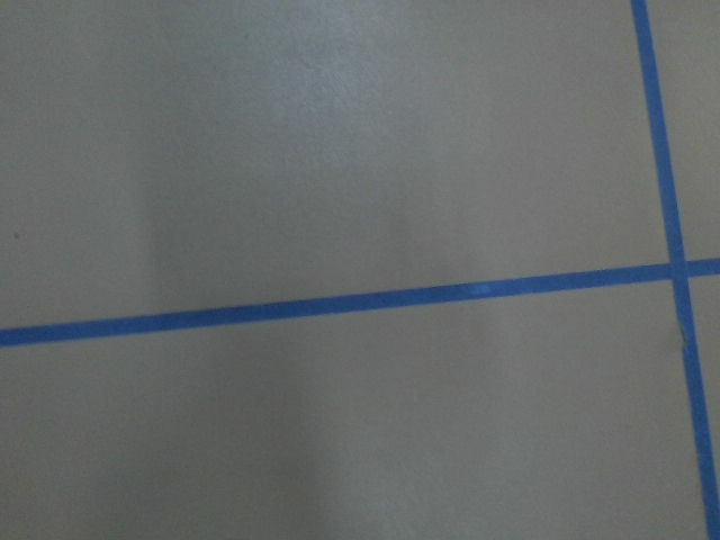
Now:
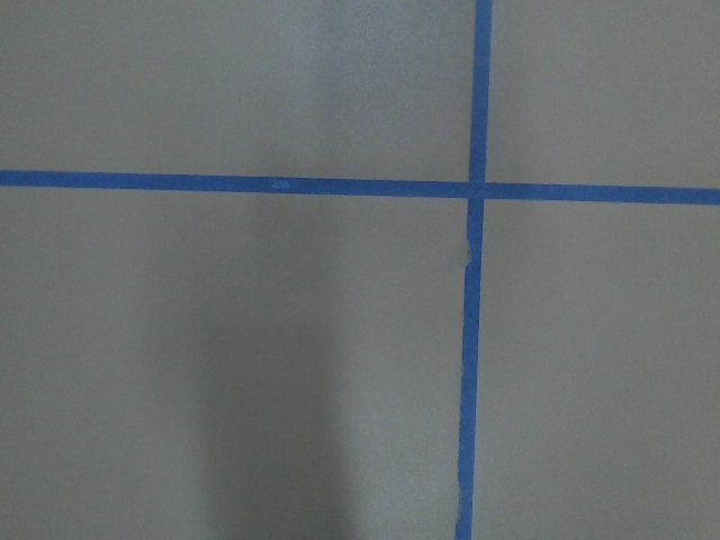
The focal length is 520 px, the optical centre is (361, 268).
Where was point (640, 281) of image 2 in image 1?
out of view
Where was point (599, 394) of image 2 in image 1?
out of view
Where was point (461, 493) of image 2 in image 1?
out of view
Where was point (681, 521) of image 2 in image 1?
out of view
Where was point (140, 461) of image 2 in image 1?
out of view
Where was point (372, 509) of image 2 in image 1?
out of view
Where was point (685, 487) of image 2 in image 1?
out of view
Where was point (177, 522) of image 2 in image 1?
out of view
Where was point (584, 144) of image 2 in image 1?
out of view
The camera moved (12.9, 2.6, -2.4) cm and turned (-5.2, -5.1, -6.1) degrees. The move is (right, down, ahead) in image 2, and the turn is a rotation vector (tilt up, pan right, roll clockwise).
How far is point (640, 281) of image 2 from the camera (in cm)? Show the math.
In image 1: out of view, so can't triangulate
Estimated depth ≈ 31.9 cm
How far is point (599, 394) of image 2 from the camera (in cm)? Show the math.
In image 1: out of view, so can't triangulate
Estimated depth ≈ 32.1 cm
